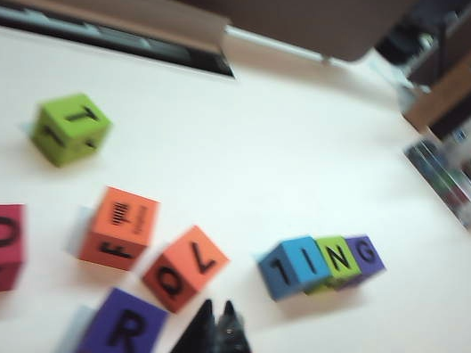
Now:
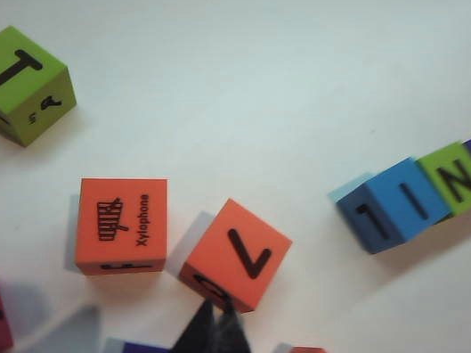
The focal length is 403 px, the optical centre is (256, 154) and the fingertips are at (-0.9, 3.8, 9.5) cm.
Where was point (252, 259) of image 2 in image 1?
[203, 263]
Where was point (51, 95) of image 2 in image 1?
[91, 140]
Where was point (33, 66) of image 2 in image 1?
[93, 117]
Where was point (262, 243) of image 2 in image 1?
[210, 256]
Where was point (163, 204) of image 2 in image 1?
[154, 215]
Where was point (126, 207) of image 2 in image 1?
[131, 210]
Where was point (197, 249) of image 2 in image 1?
[169, 248]
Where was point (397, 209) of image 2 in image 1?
[298, 262]
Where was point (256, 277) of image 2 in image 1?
[203, 274]
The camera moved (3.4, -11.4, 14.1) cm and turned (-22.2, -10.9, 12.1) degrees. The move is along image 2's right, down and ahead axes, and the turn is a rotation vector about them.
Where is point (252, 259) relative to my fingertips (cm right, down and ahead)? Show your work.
In image 1: (203, 263)
Lens distortion: small
Without the rotation = (203, 263) rotated by (22.2, 10.9, -12.1) degrees = (288, 105)
Disparity in y = 105 - 259 = -154 px
Pixels from centre = 105 - 154 = -49 px
Depth = (focal length * move down - pixels from centre * move ahead) / disparity = (403 * (-11.4) - (-49) * 14.1) / (-154) = (-4594.2 - (-690.9)) / (-154) = -3903.3 / (-154) = 25.3 cm
Right of the camera = (x - centre x) * depth / focal length = (252 - 256) * 25.3 / 403 = -0.3 cm
Down from the camera = (y - centre y) * depth / focal length = (259 - 154) * 25.3 / 403 = 6.6 cm
From the fingertips = (right, down, depth) - fingertips = (-0.3, 6.6, 25.3) - (-0.9, 3.8, 9.5) = (0.6, 2.8, 15.8) cm
Is that point where the fingertips would close? no
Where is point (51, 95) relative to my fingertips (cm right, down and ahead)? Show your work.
In image 1: (91, 140)
Lens distortion: small
Without the rotation = (91, 140) rotated by (22.2, 10.9, -12.1) degrees = (150, 9)
Disparity in x = 150 - 51 = 99 px
Pixels from centre = 150 - 256 = -106 px
Depth = (focal length * move right - pixels from centre * move ahead) / disparity = (403 * 3.4 - (-106) * 14.1) / 99 = (1370.2 - (-1494.6)) / 99 = 2864.8 / 99 = 28.9 cm
Right of the camera = (x - centre x) * depth / focal length = (51 - 256) * 28.9 / 403 = -14.7 cm
Down from the camera = (y - centre y) * depth / focal length = (95 - 154) * 28.9 / 403 = -4.2 cm
From the fingertips = (right, down, depth) - fingertips = (-14.7, -4.2, 28.9) - (-0.9, 3.8, 9.5) = (-13.8, -8.0, 19.4) cm
Is that point where the fingertips would close? no
